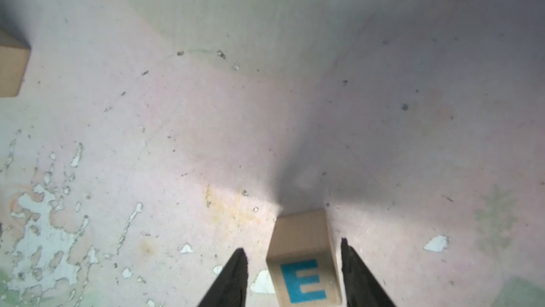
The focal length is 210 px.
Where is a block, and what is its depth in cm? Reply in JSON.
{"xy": [301, 259], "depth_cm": 9.1}
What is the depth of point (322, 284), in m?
0.092
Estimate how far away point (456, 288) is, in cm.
11.8
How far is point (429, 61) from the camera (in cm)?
9.7
